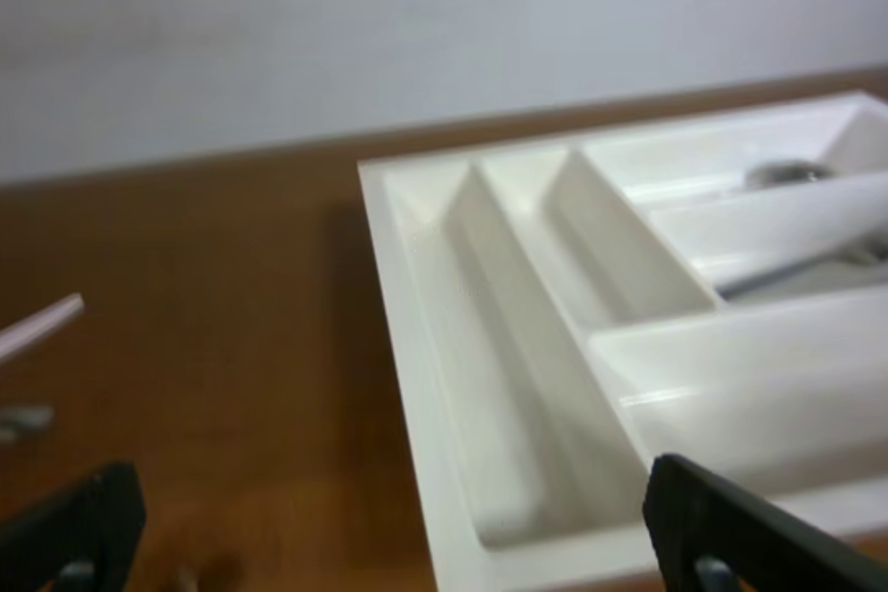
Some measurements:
The TCP must translate sideways to align with the white plastic five-compartment cutlery tray at x=584, y=364, by 88 millimeters to the right.
